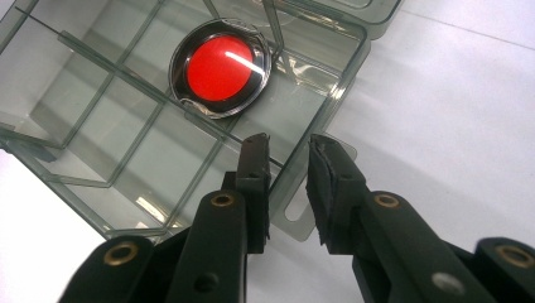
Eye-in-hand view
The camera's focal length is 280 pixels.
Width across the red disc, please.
About 0.039 m across.
